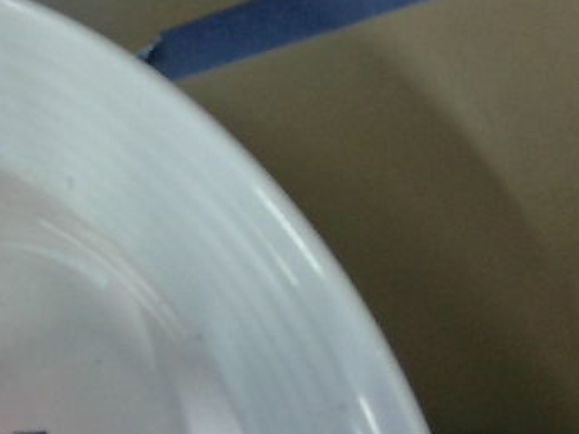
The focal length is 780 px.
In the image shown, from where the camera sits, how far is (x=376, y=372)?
0.369 ft

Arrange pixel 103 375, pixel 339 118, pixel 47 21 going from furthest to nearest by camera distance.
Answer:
pixel 103 375 → pixel 339 118 → pixel 47 21

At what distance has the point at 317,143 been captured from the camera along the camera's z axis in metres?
0.14

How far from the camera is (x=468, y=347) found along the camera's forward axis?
140 mm

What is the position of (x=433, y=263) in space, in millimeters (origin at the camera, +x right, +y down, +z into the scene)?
(25, 8, 140)

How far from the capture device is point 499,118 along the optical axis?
130 millimetres

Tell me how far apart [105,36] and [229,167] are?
60 millimetres

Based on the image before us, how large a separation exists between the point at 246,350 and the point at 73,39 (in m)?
0.06

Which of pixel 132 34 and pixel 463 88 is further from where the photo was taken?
pixel 132 34

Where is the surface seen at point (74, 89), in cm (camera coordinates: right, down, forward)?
(-3.5, -2.1, 12.3)

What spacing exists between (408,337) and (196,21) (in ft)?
0.23

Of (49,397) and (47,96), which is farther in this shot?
(49,397)

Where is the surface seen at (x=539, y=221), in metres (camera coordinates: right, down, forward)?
(0.040, 0.001, 0.131)

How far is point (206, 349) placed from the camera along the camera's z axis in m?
0.13

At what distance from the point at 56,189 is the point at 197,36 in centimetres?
4.1

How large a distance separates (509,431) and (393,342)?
0.078 feet

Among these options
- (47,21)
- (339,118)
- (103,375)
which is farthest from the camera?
(103,375)

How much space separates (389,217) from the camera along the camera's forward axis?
141 millimetres

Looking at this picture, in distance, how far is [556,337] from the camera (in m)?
0.13

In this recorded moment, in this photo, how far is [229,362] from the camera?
0.415 ft

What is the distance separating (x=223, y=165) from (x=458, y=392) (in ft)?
0.20

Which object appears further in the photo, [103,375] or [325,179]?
[103,375]

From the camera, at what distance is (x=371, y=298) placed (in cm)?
14.5
